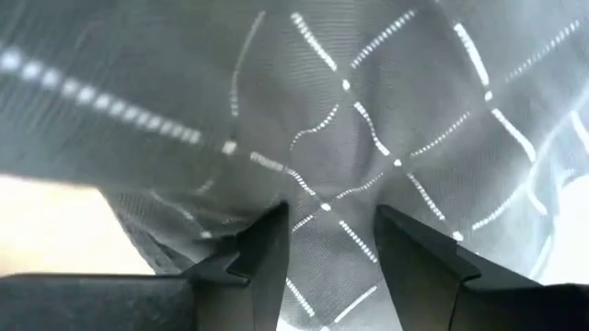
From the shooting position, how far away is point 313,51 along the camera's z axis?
0.10 metres

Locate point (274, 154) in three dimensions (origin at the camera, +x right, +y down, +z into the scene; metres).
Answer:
(-0.008, -0.005, 0.101)

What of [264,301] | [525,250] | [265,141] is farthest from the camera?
[525,250]

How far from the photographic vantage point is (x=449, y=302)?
5.9 cm

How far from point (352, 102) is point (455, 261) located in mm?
59

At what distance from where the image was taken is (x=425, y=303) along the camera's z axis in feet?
0.23

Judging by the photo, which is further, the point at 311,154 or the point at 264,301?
the point at 311,154

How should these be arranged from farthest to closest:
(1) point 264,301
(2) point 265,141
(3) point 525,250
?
(3) point 525,250 → (2) point 265,141 → (1) point 264,301

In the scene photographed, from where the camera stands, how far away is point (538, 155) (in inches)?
4.59

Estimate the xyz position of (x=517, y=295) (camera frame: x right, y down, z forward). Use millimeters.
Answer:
(32, 18, 42)

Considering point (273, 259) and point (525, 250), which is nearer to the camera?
point (273, 259)

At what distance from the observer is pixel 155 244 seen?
0.10 metres

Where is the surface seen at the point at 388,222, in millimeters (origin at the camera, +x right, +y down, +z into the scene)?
(27, 16, 89)

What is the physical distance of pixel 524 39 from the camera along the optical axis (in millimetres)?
103

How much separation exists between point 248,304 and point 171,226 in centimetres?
5.0

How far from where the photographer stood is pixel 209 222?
100 mm

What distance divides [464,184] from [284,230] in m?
0.07

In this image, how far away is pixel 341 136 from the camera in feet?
0.34

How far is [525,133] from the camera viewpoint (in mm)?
114

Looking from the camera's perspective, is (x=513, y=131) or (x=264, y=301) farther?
(x=513, y=131)

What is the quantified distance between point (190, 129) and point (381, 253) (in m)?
0.07

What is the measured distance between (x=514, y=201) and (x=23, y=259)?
0.611ft

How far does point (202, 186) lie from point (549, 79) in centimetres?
13.2
